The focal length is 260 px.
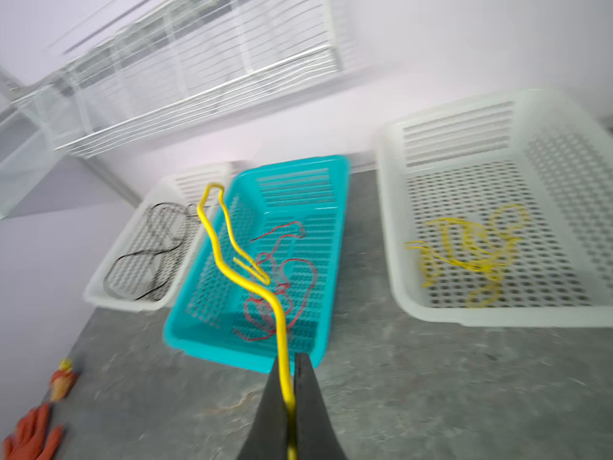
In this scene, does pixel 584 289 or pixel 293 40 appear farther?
pixel 293 40

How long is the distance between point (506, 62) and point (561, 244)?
28.4cm

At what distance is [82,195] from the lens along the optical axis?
0.69 m

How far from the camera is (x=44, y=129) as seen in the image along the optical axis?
49.0cm

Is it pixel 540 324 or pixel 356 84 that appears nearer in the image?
pixel 540 324

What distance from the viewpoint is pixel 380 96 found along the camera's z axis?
1.642 ft

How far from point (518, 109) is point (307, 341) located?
19.16 inches

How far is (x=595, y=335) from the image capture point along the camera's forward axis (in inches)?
12.59

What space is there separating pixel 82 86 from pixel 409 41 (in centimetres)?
67.4

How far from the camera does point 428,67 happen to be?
45.5cm

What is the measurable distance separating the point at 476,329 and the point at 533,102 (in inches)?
13.45

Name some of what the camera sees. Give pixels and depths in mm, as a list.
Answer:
- white basket (515, 318): 262 mm

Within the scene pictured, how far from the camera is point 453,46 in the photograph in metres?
0.43

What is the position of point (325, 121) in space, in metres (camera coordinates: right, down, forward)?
(0.040, -0.219, 0.551)

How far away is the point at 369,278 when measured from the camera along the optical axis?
442mm

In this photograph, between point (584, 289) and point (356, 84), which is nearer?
point (584, 289)

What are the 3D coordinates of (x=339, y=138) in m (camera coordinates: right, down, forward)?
(0.071, -0.192, 0.577)

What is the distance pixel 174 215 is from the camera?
0.70 m
